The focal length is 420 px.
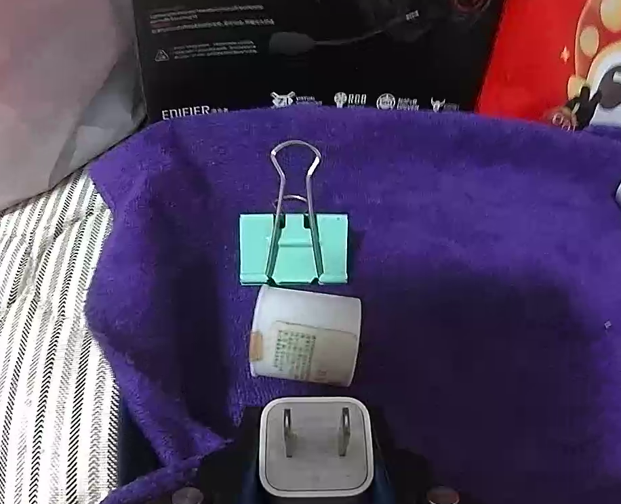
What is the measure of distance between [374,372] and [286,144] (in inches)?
4.40

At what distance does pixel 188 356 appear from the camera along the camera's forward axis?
122 mm

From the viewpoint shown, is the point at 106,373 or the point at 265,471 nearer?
the point at 265,471

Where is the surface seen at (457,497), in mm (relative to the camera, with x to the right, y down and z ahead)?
(30, 49, 70)

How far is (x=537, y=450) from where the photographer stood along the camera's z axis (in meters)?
0.118

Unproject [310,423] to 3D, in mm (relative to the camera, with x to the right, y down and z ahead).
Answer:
(0, 43, 98)

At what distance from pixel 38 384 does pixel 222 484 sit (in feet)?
0.332

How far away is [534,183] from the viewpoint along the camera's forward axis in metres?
0.219

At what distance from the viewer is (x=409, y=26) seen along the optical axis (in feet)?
0.686

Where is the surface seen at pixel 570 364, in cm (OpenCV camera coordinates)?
(10.7, 4.3, 14.3)

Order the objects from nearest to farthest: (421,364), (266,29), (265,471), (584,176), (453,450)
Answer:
(265,471), (453,450), (421,364), (266,29), (584,176)

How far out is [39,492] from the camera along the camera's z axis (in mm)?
102

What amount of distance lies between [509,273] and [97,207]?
0.205 meters

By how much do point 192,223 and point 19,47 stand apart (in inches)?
4.62

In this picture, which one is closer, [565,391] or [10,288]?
[565,391]

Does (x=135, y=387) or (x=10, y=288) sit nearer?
(x=135, y=387)

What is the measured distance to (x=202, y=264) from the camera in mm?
158

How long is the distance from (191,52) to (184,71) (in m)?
0.012

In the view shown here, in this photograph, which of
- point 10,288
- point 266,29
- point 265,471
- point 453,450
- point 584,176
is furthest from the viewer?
point 584,176

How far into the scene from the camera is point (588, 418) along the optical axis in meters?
0.126

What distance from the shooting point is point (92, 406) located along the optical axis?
12.7 cm

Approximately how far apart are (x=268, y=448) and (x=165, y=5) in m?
0.209

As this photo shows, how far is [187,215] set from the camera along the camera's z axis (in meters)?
0.160
